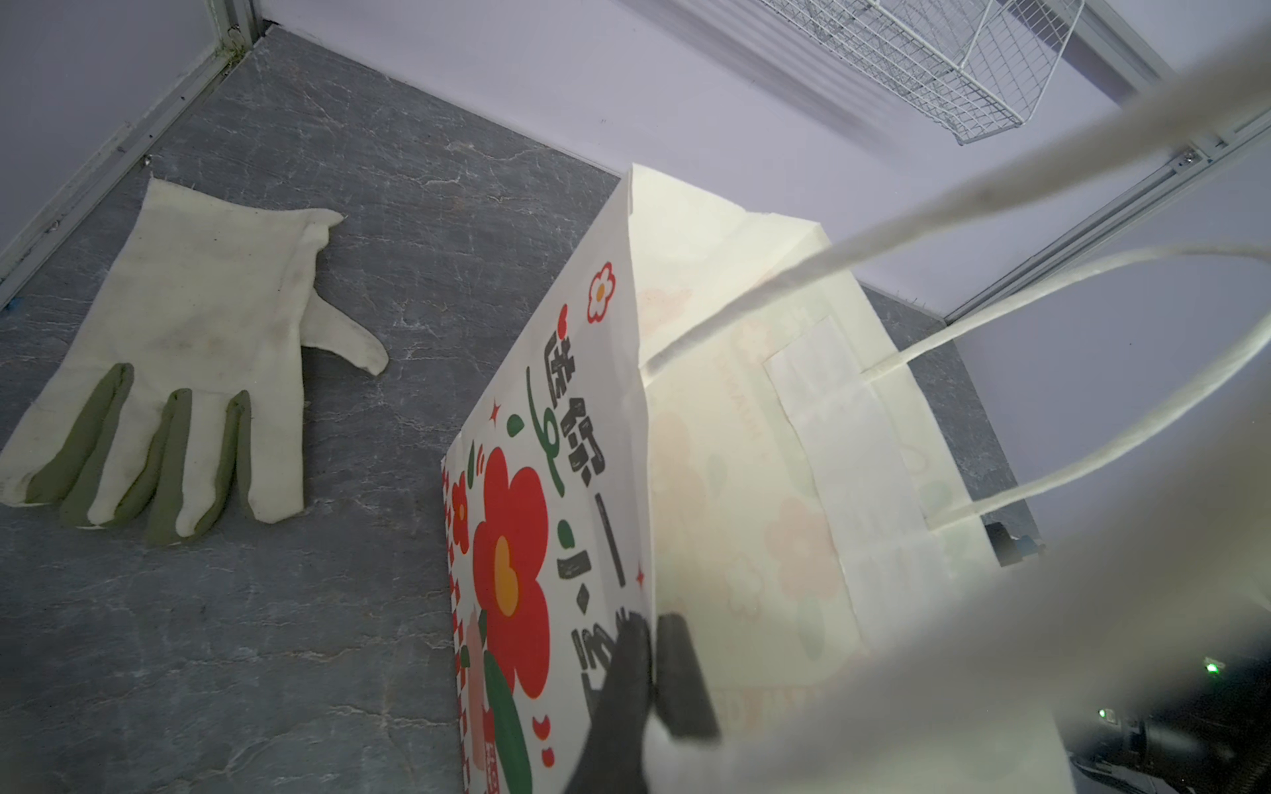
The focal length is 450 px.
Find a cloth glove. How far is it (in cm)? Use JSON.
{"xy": [169, 403], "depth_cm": 28.2}
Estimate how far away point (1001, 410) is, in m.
0.780
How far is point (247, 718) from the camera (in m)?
0.242
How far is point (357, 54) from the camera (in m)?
0.518
